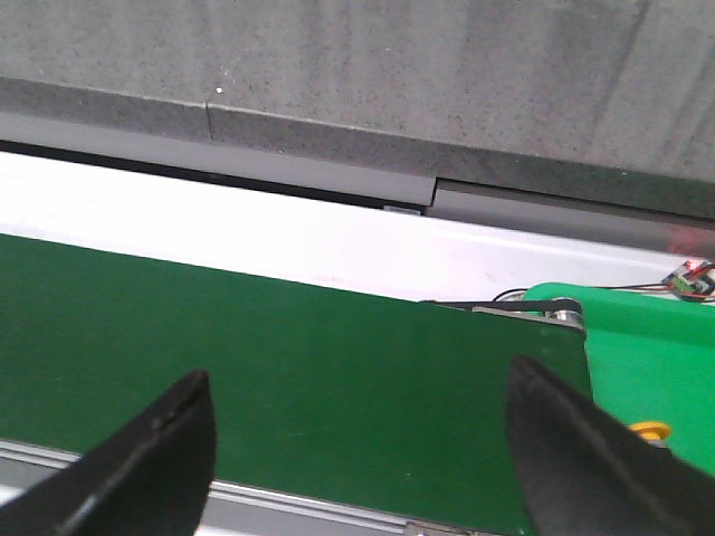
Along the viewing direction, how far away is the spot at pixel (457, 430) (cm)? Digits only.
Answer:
32.5
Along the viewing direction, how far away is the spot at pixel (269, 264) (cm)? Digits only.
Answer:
50.2
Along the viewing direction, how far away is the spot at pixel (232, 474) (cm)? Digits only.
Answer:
29.8
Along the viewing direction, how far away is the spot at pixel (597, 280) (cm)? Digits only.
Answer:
51.5
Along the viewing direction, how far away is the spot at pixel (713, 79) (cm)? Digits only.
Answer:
62.0
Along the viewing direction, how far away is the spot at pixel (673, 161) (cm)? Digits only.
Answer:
49.4
